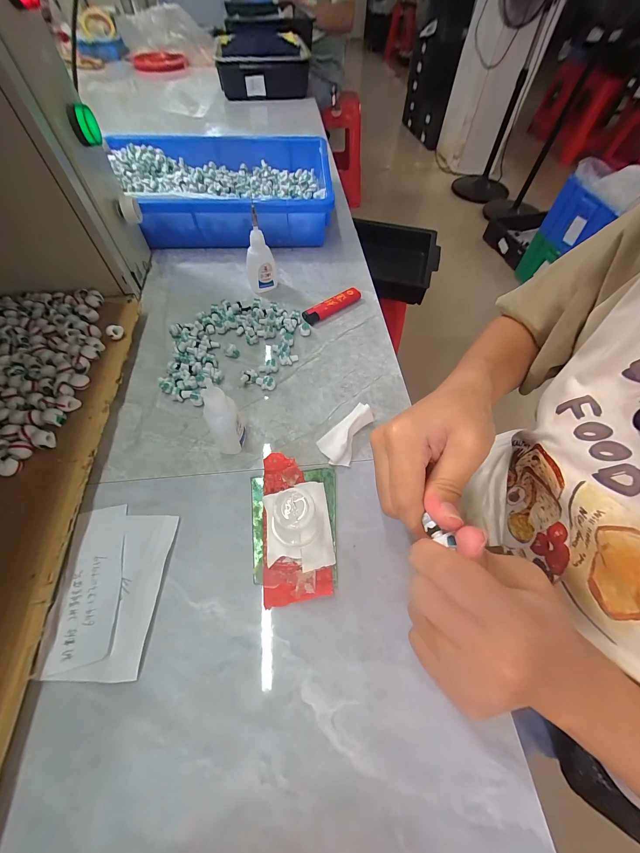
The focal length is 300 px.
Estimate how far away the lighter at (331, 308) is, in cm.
35.4
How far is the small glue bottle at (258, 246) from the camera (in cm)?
34.1
